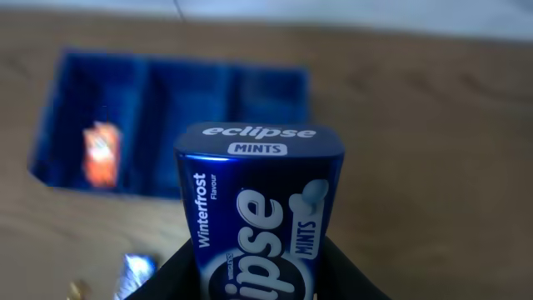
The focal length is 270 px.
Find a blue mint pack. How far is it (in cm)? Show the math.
Pixel: (260, 169)
Opposite edges: (186, 211), (331, 211)
Apparent span = 331 - 186 = 145 px
True span ~ 3.2 cm
Depth = focal length * true span / apparent span = 270 * 3.2 / 145 = 6.0 cm
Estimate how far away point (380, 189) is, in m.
0.363
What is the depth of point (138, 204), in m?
0.360
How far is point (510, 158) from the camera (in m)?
0.374
